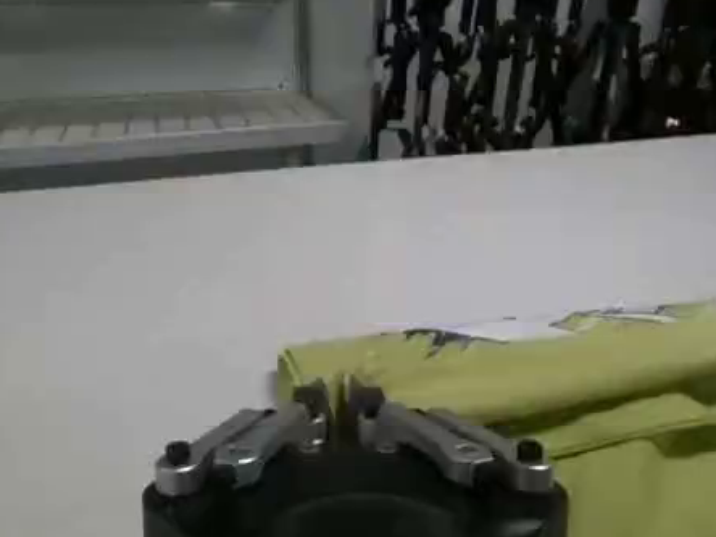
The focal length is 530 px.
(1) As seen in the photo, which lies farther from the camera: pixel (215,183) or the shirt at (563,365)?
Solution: pixel (215,183)
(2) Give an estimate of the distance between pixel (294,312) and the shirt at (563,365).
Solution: 160 mm
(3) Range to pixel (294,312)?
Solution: 333 mm
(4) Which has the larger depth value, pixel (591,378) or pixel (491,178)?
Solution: pixel (491,178)
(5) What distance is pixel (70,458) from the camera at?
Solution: 220 mm
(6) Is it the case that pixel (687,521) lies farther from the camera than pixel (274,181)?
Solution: nope
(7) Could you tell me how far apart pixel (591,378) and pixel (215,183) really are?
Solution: 414 mm
